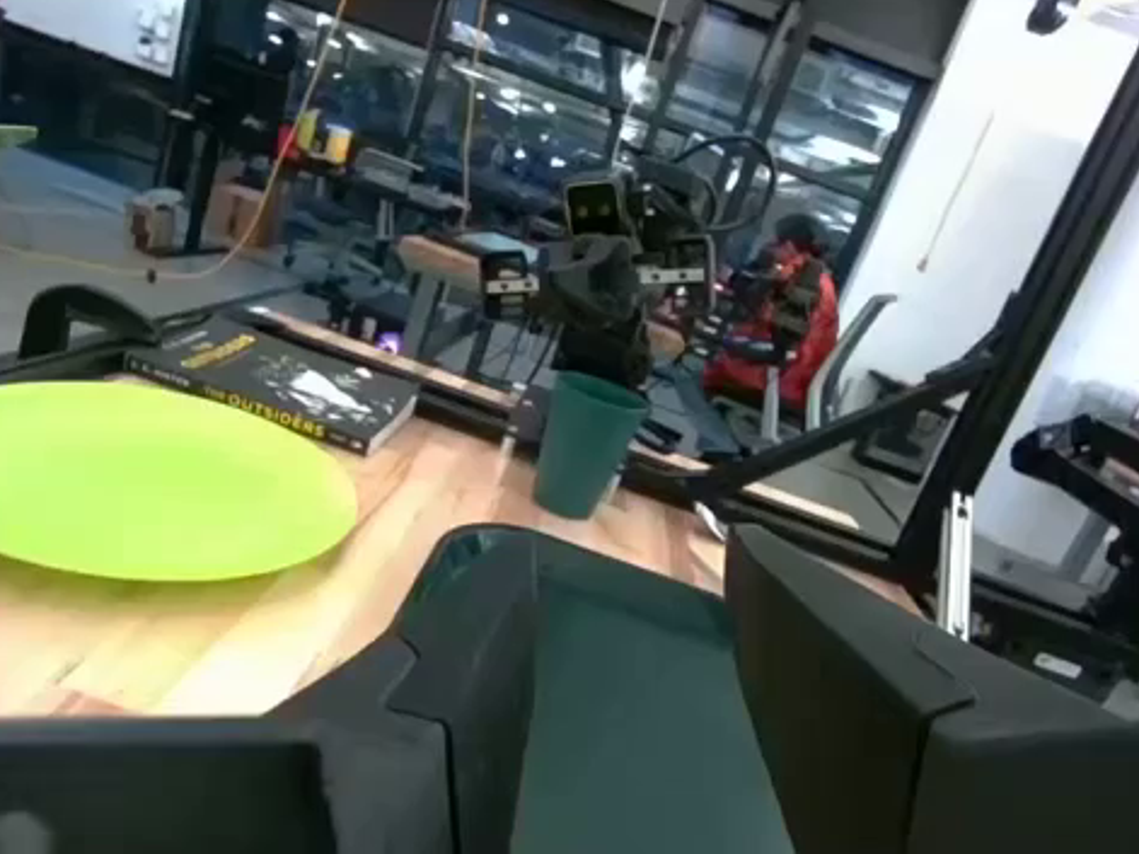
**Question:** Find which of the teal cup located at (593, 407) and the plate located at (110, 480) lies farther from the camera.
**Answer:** the teal cup

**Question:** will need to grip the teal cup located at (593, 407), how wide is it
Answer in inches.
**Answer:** approx. 2.6 in

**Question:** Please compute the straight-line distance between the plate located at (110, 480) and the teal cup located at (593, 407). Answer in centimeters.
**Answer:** approx. 34.1 cm

